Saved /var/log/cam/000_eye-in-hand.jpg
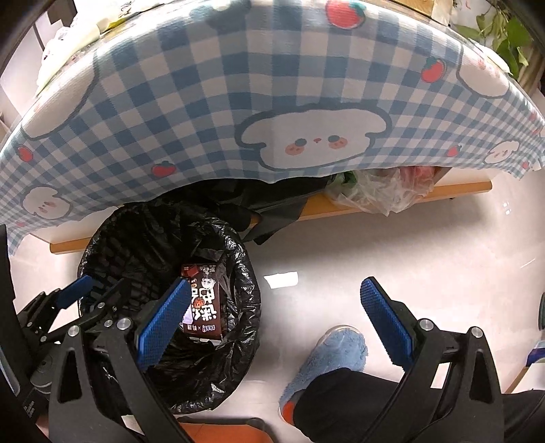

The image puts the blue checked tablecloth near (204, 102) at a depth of 11.3 cm.
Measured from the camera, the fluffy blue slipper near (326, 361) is 34.6 cm away.
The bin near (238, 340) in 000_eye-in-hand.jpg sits 18.3 cm from the camera.
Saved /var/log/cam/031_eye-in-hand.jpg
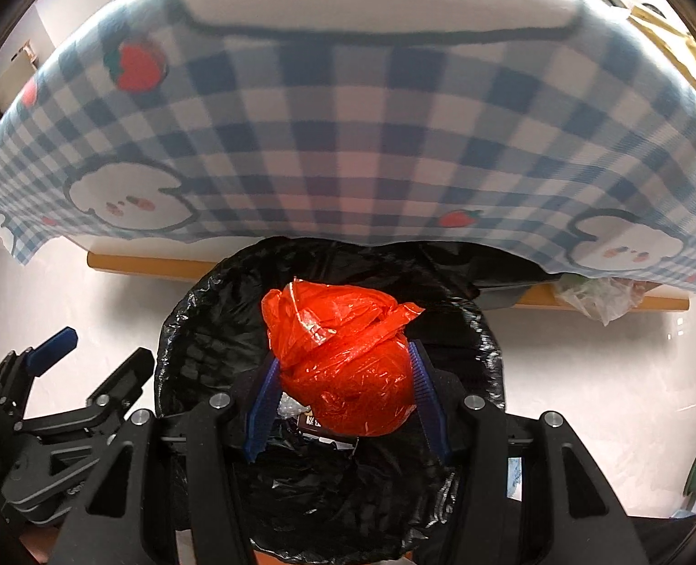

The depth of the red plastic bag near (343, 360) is 10.1 cm.
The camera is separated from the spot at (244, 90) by 6.7 cm.
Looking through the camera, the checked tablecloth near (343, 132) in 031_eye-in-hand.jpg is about 8.5 cm away.
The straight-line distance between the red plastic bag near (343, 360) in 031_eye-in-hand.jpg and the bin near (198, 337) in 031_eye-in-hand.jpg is 18.2 cm.
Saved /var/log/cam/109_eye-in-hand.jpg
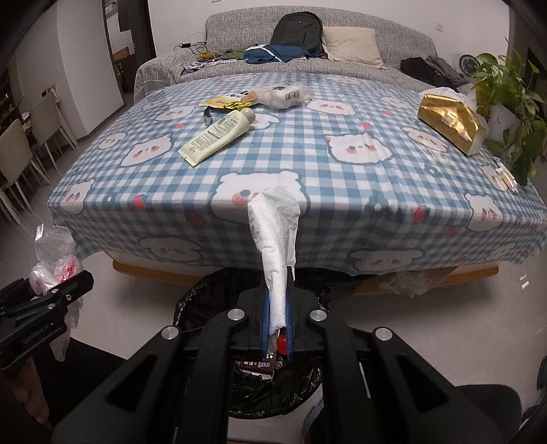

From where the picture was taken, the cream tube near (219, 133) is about 27.4 cm away.
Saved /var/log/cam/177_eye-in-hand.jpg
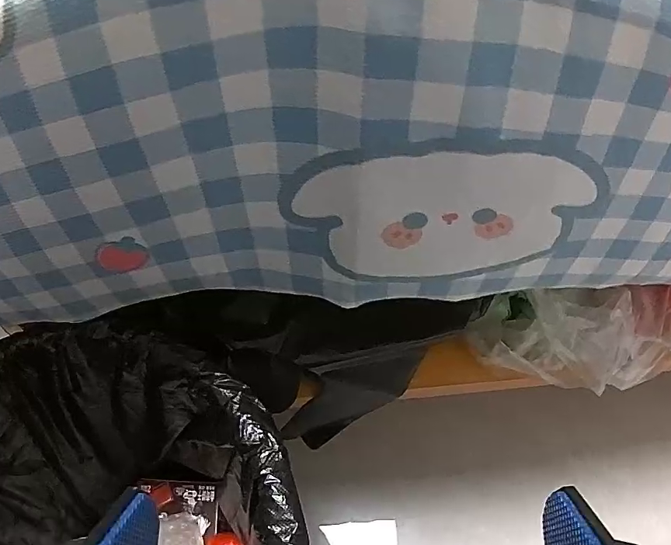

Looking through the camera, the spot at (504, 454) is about 45.8 cm away.
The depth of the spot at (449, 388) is 33.8 cm.
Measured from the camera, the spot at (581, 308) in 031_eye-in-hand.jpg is 26.0 cm away.
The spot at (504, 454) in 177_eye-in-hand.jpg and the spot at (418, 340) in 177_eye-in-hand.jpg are 24.4 cm apart.
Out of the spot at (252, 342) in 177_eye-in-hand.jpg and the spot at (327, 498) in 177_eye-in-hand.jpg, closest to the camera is the spot at (252, 342) in 177_eye-in-hand.jpg.
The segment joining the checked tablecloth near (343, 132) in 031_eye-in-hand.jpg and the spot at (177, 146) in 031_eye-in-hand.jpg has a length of 6.9 cm.
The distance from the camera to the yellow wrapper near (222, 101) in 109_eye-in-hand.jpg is 36.8 cm.
